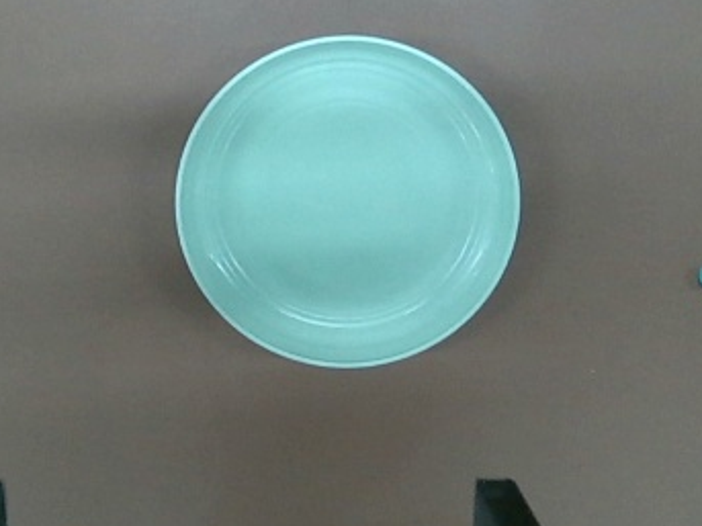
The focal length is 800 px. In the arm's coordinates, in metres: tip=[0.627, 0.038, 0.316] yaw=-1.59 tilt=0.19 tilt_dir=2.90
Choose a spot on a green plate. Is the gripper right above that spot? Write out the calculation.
Green plate: at (348, 172)
Where the gripper would land: (297, 155)
Error right in the picture ≈ 0.030 m
Error up in the picture ≈ -0.011 m
Picture right, in the arm's axes = (cos(yaw), sin(yaw)) = (cos(-1.59), sin(-1.59)) = (-0.019, -1.000)
Picture up, in the arm's axes = (-sin(yaw), cos(yaw)) = (1.000, -0.019)
Move = error right × picture right + error up × picture up = 0.030 × (-0.019, -1.000) + (-0.011) × (1.000, -0.019) = (-0.012, -0.030) m
New position = tip + move = (0.627, 0.038) + (-0.012, -0.030) = (0.615, 0.008) m
Length of the move = √((-0.012)² + (-0.030)²) = 0.032 m
Lined up (within 0.02 m)? 0.032 ≥ 0.02, so no
